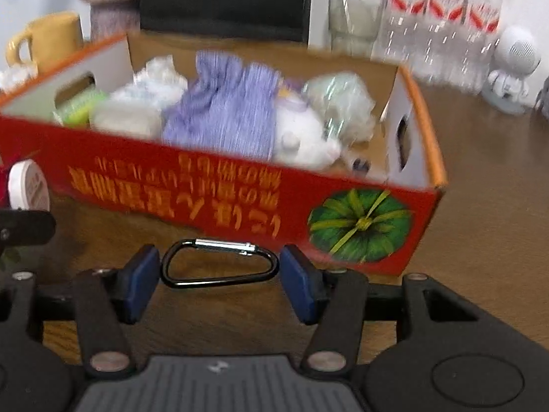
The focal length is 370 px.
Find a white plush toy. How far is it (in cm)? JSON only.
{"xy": [300, 144], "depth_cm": 26.2}
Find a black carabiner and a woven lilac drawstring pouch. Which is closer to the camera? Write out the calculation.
Black carabiner: at (259, 279), depth ≈ 21.1 cm
Woven lilac drawstring pouch: at (225, 111), depth ≈ 27.2 cm
Compare the depths: 21.1 < 27.2
Closer: black carabiner
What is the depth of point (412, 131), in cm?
25.6
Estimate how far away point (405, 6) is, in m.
0.454
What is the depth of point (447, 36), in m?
0.457
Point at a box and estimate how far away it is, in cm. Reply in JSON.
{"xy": [342, 218], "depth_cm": 19.4}
